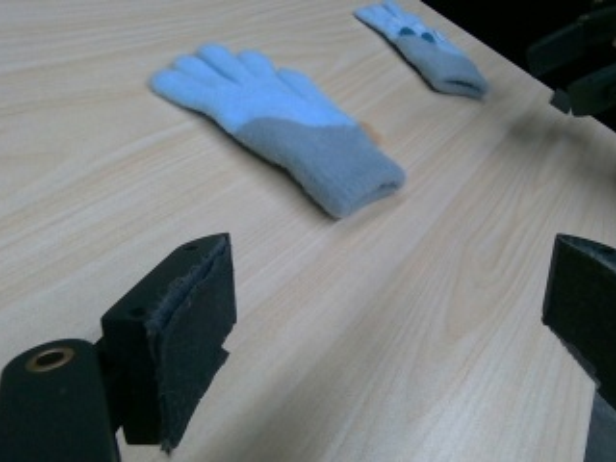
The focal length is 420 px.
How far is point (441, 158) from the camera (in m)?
0.263
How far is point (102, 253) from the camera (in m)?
0.144
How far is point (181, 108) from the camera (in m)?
0.204
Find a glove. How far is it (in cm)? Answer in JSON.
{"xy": [262, 101], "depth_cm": 21.5}
